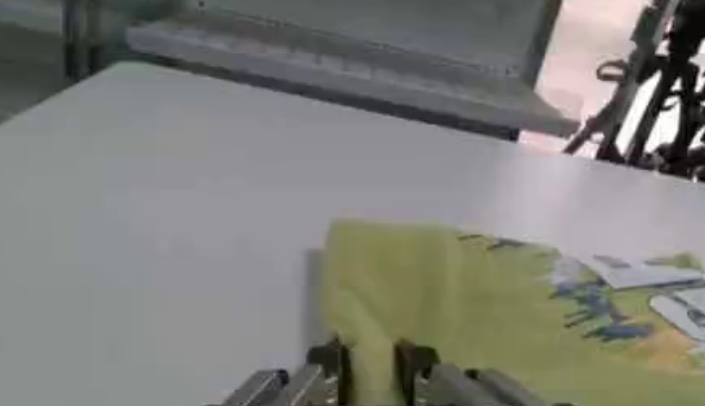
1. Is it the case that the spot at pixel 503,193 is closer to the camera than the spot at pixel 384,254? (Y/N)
N.
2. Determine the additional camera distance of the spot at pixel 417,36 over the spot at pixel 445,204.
It's 92.6 centimetres farther away.
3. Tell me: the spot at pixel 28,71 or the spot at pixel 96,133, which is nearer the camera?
The spot at pixel 96,133, it seems.
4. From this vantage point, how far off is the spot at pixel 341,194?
Roughly 37.8 centimetres.
